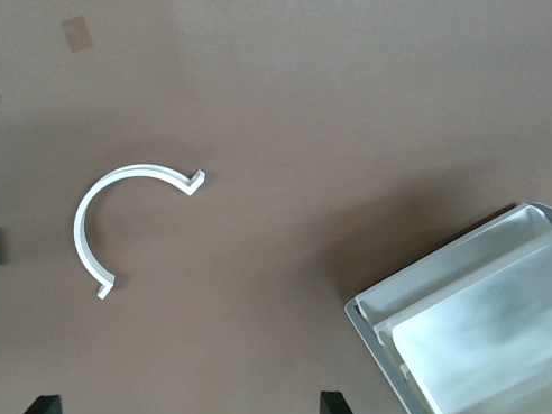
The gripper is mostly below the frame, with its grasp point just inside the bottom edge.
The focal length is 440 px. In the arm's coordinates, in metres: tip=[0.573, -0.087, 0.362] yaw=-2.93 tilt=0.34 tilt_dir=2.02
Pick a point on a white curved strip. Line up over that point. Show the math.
White curved strip: at (186, 184)
Spot straight below the gripper: (183, 161)
Error right in the image: about 0.003 m
Error up in the image: about -0.021 m
Image right, in the arm's axes = (cos(yaw), sin(yaw)) = (cos(-2.93), sin(-2.93)) = (-0.978, -0.210)
Image up, in the arm's axes = (-sin(yaw), cos(yaw)) = (0.210, -0.978)
Move = error right * image right + error up * image up = 0.003 * (-0.978, -0.210) + (-0.021) * (0.210, -0.978) = (-0.007, 0.020) m
Goal = tip + move = (0.573, -0.087) + (-0.007, 0.020) = (0.566, -0.067) m
Length of the move = sqrt((-0.007)^2 + 0.020^2) = 0.021 m
Lined up before the move (within 0.02 m)? 0.021 >= 0.02, so no
